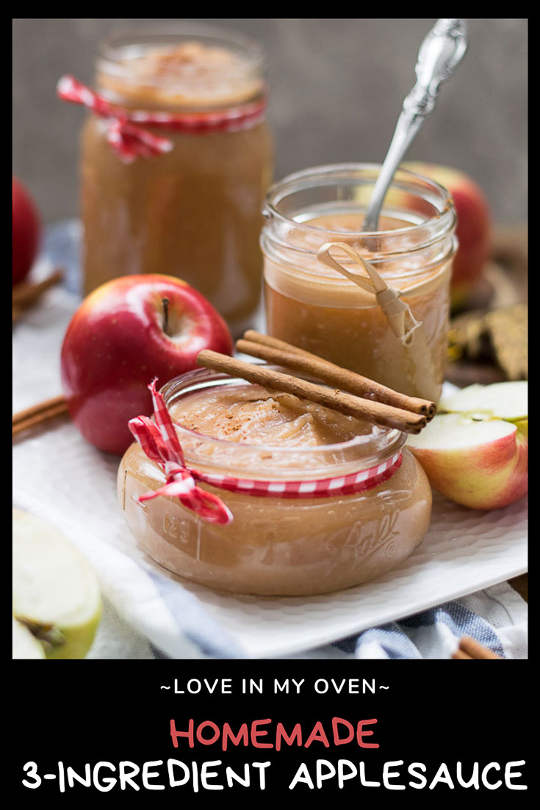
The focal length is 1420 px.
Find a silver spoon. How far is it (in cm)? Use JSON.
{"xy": [419, 102], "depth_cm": 55.4}
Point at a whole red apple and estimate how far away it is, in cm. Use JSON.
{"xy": [132, 351], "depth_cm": 54.2}
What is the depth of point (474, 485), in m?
0.527
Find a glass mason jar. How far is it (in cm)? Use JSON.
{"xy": [278, 520], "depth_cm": 46.8}
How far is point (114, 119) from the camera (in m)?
0.620
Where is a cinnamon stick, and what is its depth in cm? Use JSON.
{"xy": [315, 393], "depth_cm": 49.7}
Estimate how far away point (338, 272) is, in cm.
51.6
